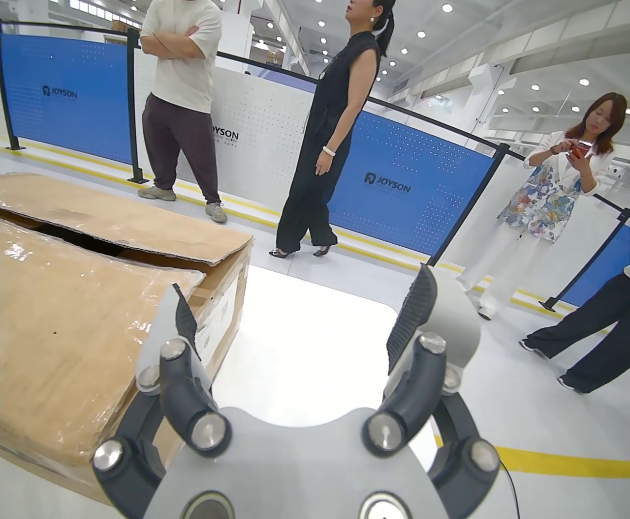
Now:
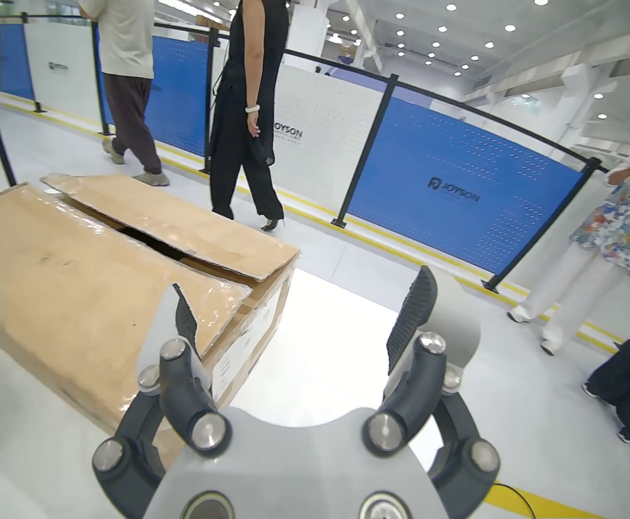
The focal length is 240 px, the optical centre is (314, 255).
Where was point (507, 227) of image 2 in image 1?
[436, 213]
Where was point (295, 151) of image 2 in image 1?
[232, 153]
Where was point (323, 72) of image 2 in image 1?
[255, 74]
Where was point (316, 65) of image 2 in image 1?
[246, 67]
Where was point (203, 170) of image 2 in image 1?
[132, 179]
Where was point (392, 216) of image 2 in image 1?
[336, 213]
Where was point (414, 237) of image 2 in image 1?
[358, 230]
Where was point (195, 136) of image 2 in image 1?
[120, 144]
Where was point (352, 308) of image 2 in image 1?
[313, 297]
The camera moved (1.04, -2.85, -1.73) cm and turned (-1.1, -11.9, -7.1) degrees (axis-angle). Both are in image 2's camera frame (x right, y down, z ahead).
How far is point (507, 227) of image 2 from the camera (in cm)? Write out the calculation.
In image 1: (436, 213)
Lens distortion: small
Without the rotation = (436, 213) rotated by (1.1, 11.9, 7.1) degrees = (513, 223)
Shift in x = 513 - 507 = 6 px, too small to triangulate
Depth ≈ 183.9 cm
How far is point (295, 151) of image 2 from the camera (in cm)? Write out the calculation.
In image 1: (232, 153)
Lens distortion: small
Without the rotation = (232, 153) rotated by (1.1, 11.9, 7.1) degrees = (297, 146)
Shift in y = 146 - 151 = -5 px, too small to triangulate
Depth ≈ 215.0 cm
